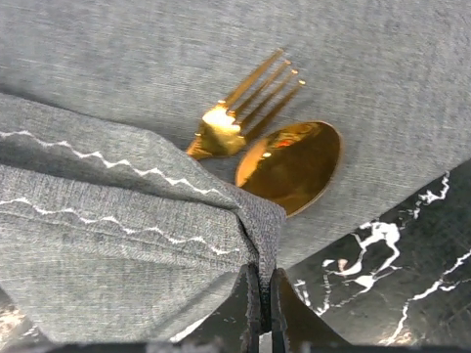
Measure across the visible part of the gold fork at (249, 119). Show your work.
Real size ≈ 2.7 cm
Edges: (228, 95), (261, 132)
Size in the image = sqrt((261 - 228)^2 + (132 - 95)^2) = 50 px
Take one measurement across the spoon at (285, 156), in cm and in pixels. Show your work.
Real size ≈ 4.3 cm
Edges: (259, 140), (328, 182)
Size in the image = sqrt((328 - 259)^2 + (182 - 140)^2) = 81 px
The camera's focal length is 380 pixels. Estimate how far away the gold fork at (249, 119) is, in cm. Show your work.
Distance = focal length * real size / size in the image = 380 * 2.7 / 50 = 20.5 cm
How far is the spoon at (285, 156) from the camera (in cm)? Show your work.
Distance = focal length * real size / size in the image = 380 * 4.3 / 81 = 20.2 cm
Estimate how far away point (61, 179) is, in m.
0.192
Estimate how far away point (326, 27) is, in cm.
19.8
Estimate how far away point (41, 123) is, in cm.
21.0
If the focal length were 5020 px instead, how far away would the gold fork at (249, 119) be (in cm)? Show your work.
Distance = focal length * real size / size in the image = 5020 * 2.7 / 50 = 271.1 cm
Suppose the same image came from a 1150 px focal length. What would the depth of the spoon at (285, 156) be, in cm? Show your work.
Distance = focal length * real size / size in the image = 1150 * 4.3 / 81 = 61.0 cm
